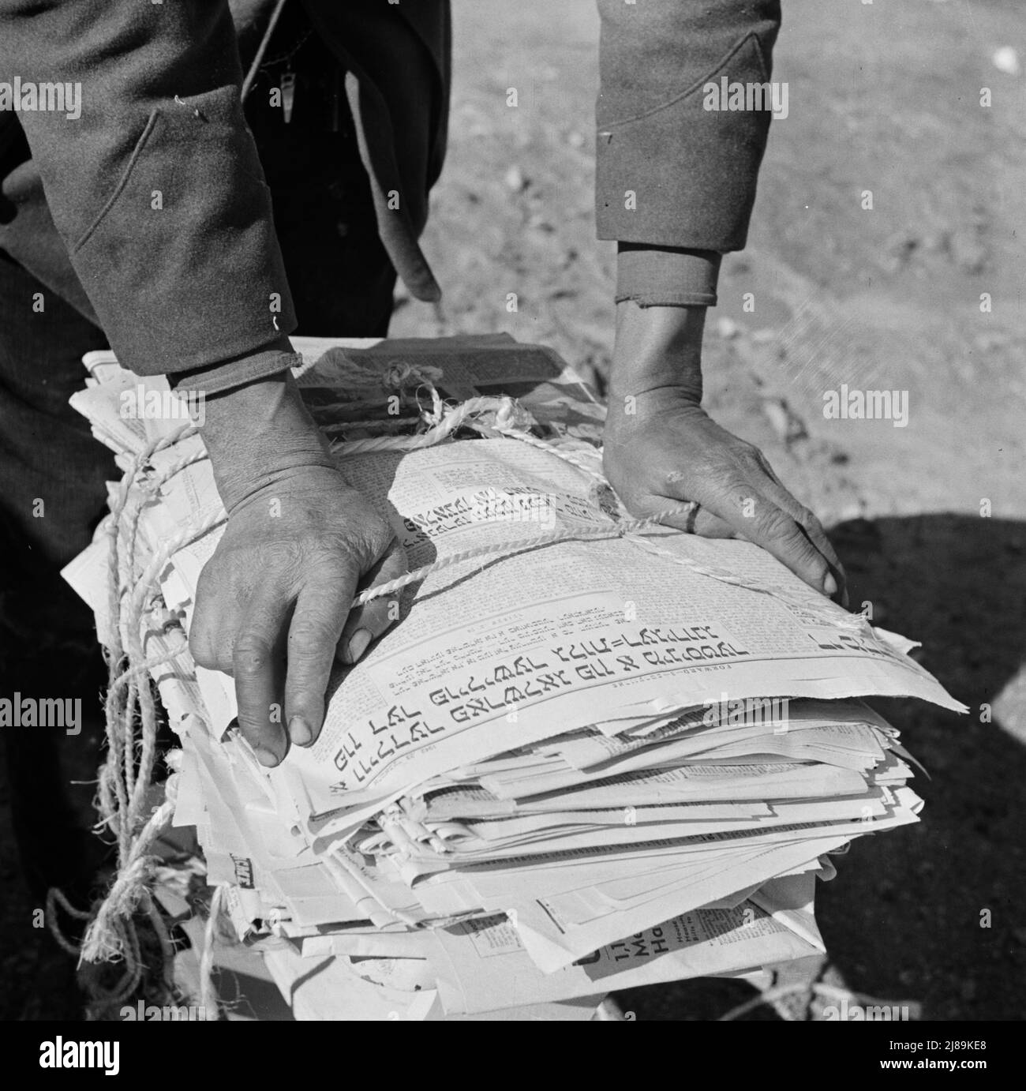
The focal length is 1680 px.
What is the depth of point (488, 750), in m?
0.806
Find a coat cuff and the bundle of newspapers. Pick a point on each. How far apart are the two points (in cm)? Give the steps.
Coat cuff: at (237, 370), depth ≈ 88.9 cm
Bundle of newspapers: at (517, 716), depth ≈ 81.9 cm
Offset in the image plane ≈ 23.0 cm
Depth offset = 88.9 - 81.9 = 7.0 cm
Total distance = √(offset in the image plane² + depth offset²) = √(23.0² + 7.0²) = 24.0 cm
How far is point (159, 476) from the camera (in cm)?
98.2
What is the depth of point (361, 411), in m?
1.029
